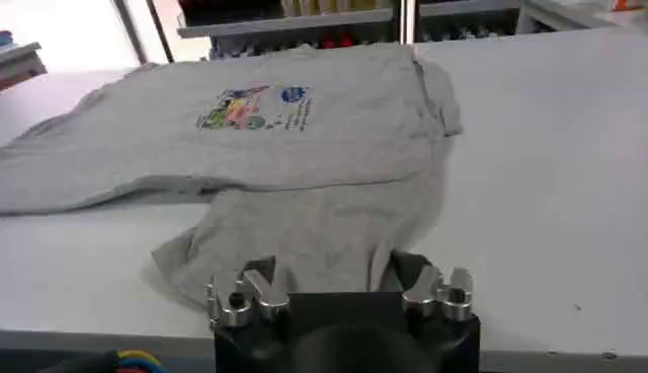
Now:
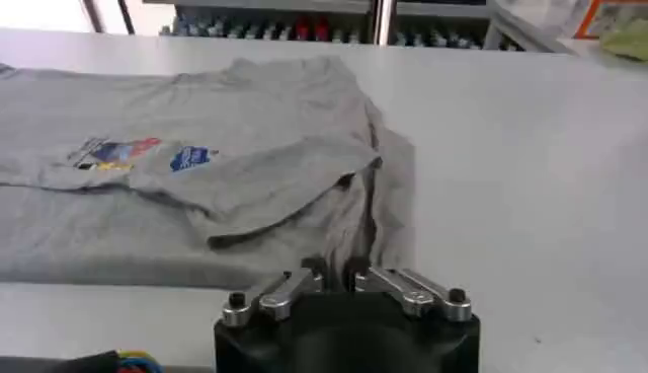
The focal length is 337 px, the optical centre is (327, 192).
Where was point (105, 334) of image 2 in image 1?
[154, 315]
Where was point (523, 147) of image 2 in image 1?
[557, 123]
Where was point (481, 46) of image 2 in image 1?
[513, 36]
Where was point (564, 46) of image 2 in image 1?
[603, 20]
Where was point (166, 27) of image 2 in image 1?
[203, 58]
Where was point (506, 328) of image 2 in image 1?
[543, 297]
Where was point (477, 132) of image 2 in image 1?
[506, 113]
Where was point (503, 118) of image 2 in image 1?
[534, 97]
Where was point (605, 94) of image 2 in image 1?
out of view
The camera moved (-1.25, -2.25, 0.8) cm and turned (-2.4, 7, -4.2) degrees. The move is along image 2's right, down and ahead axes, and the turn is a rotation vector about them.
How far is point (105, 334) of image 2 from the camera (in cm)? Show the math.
Same point in image 1: (154, 315)
Lens distortion: small
With the camera's turn undone = (154, 315) rotated by (2.4, -7, 4.2) degrees = (92, 293)
Parallax in y = 293 - 334 = -41 px
Pixels from centre = 293 - 192 = 101 px
Depth = (focal length * move down - pixels from centre * move ahead) / parallax = (337 * (-2.25) - 101 * 0.8) / (-41) = (-758.25 - 80.8) / (-41) = -839.05 / (-41) = 20.5 cm
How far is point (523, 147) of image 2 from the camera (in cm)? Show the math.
Same point in image 1: (557, 123)
Lens distortion: small
With the camera's turn undone = (557, 123) rotated by (2.4, -7, 4.2) degrees = (507, 128)
Parallax in y = 128 - 147 = -19 px
Pixels from centre = 128 - 192 = -64 px
Depth = (focal length * move down - pixels from centre * move ahead) / parallax = (337 * (-2.25) - (-64) * 0.8) / (-19) = (-758.25 - (-51.2)) / (-19) = -707.05 / (-19) = 37.2 cm
